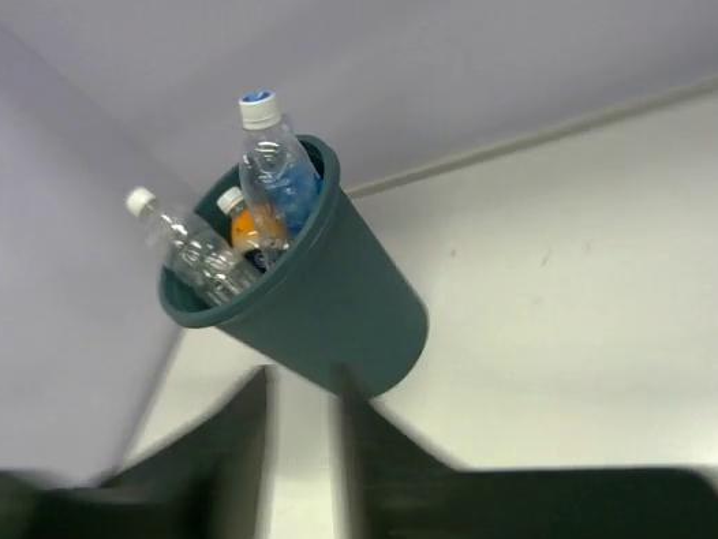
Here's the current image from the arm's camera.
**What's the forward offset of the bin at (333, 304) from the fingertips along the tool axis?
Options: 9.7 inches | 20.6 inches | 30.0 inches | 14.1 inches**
9.7 inches

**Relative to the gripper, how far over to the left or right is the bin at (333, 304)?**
Right 0.7 inches.

